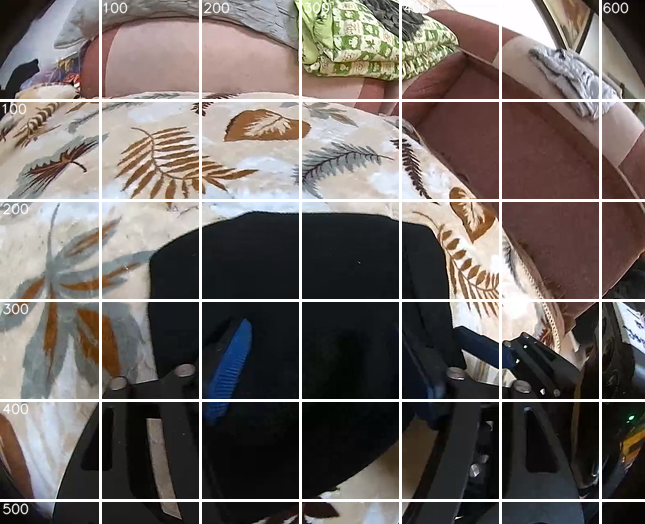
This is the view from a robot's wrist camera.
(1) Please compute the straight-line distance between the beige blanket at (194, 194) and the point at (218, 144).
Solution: ~10.7 cm
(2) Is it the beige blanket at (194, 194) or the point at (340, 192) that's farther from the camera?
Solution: the point at (340, 192)
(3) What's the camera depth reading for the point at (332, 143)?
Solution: ~35.7 cm
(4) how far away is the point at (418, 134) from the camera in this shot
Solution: ~58.9 cm
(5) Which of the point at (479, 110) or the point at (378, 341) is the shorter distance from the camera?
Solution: the point at (378, 341)
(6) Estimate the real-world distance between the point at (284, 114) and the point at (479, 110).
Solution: ~56.9 cm
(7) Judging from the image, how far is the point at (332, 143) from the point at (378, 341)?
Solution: ~32.0 cm
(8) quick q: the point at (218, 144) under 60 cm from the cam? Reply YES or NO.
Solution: YES
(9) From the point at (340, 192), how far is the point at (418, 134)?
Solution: ~48.3 cm
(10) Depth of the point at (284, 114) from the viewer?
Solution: ~38.6 cm
